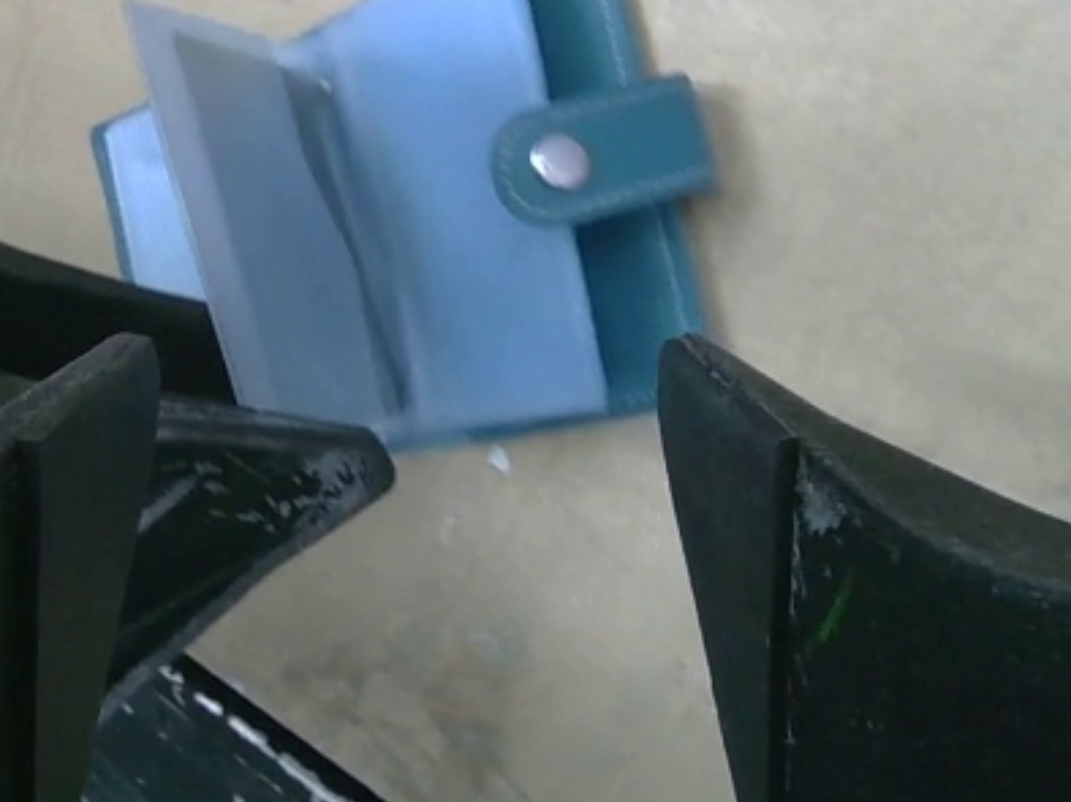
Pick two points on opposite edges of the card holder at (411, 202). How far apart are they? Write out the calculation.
Real size ≈ 9.7 cm
Edges: (366, 1), (469, 435)
Size in the image = √((469 − 366)² + (435 − 1)²) = 446 px
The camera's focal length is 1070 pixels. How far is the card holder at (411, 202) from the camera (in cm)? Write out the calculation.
Depth = focal length × real size / size in the image = 1070 × 9.7 / 446 = 23.3 cm
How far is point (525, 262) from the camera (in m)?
0.206
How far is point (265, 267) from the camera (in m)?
0.210
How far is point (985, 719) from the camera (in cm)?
6.6
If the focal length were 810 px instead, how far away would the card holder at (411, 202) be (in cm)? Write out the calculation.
Depth = focal length × real size / size in the image = 810 × 9.7 / 446 = 17.6 cm
